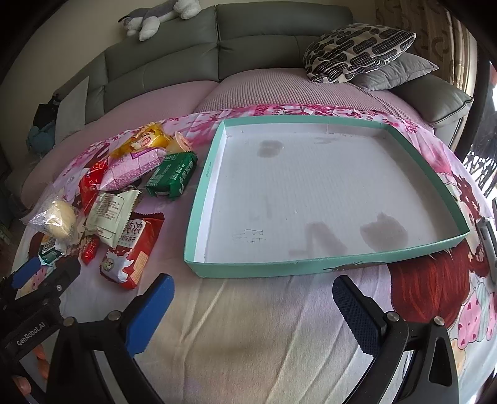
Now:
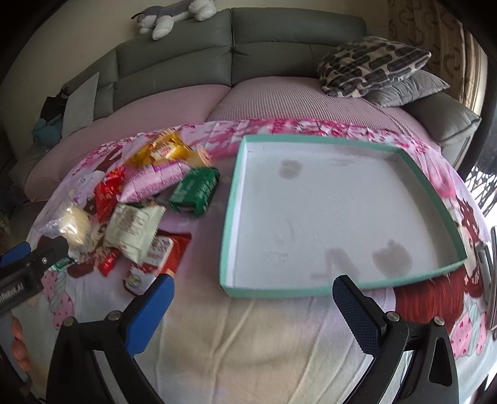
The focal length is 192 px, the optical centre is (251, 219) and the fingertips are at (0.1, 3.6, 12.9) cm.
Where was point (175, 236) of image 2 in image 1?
[148, 217]
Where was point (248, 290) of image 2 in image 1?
[218, 267]
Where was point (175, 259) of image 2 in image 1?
[149, 241]
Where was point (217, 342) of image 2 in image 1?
[187, 327]
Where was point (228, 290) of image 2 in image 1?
[195, 267]
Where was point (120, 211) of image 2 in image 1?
[100, 199]
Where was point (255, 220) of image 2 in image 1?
[230, 198]
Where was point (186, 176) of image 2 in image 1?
[163, 161]
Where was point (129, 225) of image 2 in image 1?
[105, 210]
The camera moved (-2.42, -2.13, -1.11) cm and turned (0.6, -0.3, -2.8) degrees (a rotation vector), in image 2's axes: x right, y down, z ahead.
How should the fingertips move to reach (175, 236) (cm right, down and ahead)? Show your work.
Same point in image 1: (148, 217)
Lens distortion: too large to triangulate
Estimated depth ≈ 18.0 cm
Right of the camera ≈ -7.6 cm
Down from the camera ≈ 1.7 cm
Offset = (right, down, depth) - fingertips = (-7.6, 1.7, 18.0) - (0.1, 3.6, 12.9) = (-7.7, -1.9, 5.1) cm
Between the fingers? no
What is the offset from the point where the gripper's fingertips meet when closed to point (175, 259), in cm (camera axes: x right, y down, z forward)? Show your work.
Same point in image 1: (149, 241)
Lens distortion: too large to triangulate
Estimated depth ≈ 17.8 cm
Right of the camera ≈ -7.6 cm
Down from the camera ≈ 4.0 cm
Offset = (right, down, depth) - fingertips = (-7.6, 4.0, 17.8) - (0.1, 3.6, 12.9) = (-7.7, 0.4, 4.9) cm
Between the fingers? no
